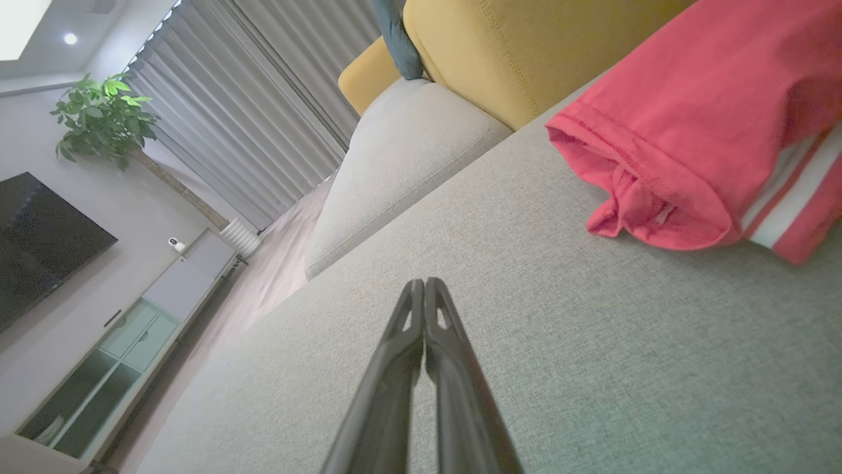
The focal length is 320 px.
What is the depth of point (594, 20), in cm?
45.9
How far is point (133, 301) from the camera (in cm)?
207.4
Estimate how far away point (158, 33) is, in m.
2.988
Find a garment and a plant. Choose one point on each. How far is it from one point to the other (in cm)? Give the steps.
Garment: pixel (710, 124), depth ≈ 14.8 cm
Plant: pixel (105, 118), depth ≈ 257.9 cm
Difference in the image plane ≈ 300.1 cm
Depth difference = 257.9 − 14.8 = 243.1 cm
Total distance = √(difference in the image plane² + depth difference²) = √(300.1² + 243.1²) = 386.2 cm
